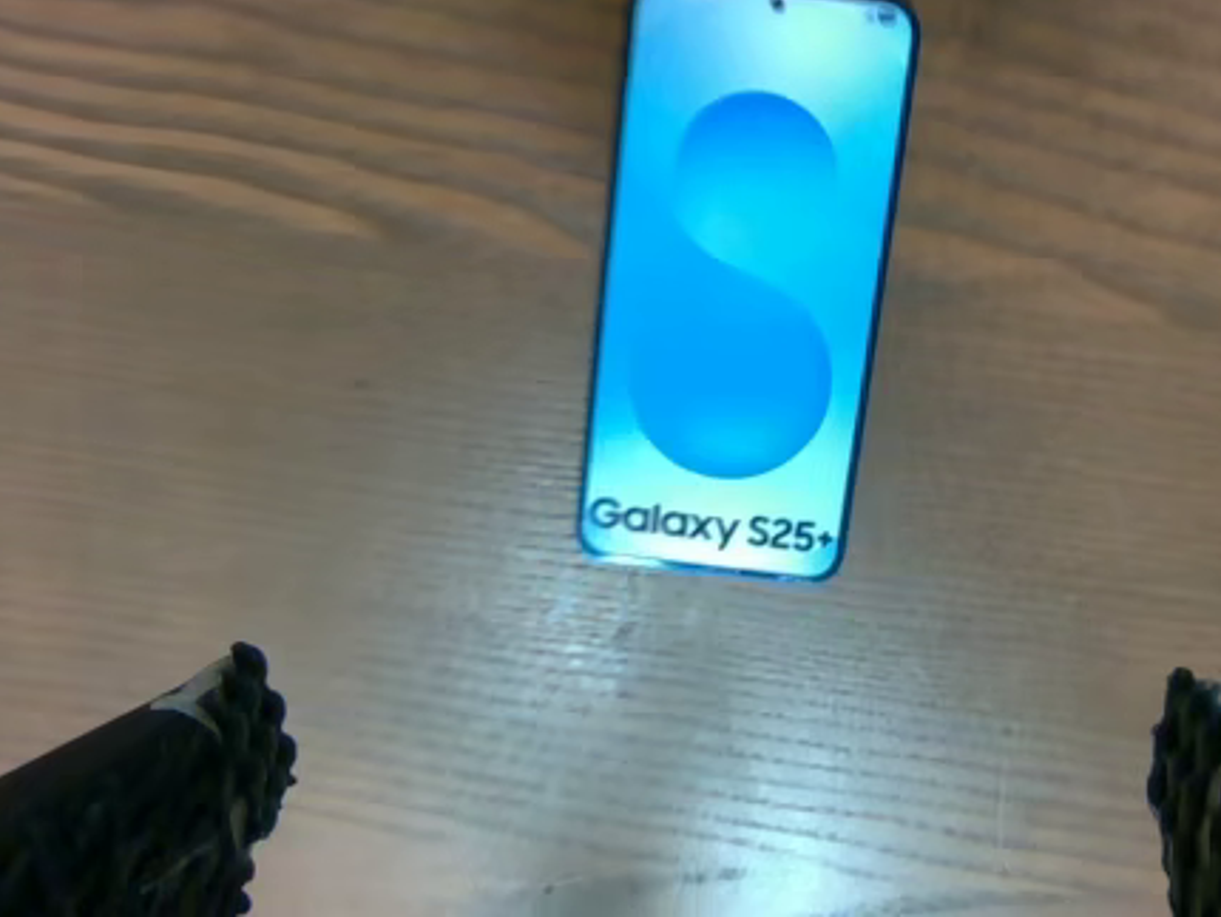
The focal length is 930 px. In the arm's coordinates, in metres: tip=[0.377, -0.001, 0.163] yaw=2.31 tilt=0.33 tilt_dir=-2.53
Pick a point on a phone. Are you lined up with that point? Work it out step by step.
Phone: pixel (770, 63)
Where the gripper would land: (696, 457)
Gap right in the picture ≈ 0.018 m
Gap up in the picture ≈ 0.103 m
Picture right, in the arm's axes = (cos(yaw), sin(yaw)) = (cos(2.31), sin(2.31)) = (-0.674, 0.739)
Picture up, in the arm's axes = (-sin(yaw), cos(yaw)) = (-0.739, -0.674)
Move = gap right · picture right + gap up · picture up = 0.018 · (-0.674, 0.739) + 0.103 · (-0.739, -0.674) = (-0.088, -0.056) m
Target = tip + move = (0.377, -0.001) + (-0.088, -0.056) = (0.289, -0.057) m
Length of the move = √((-0.088)² + (-0.056)²) = 0.104 m
Lined up (within 0.02 m)? 0.104 ≥ 0.02, so no
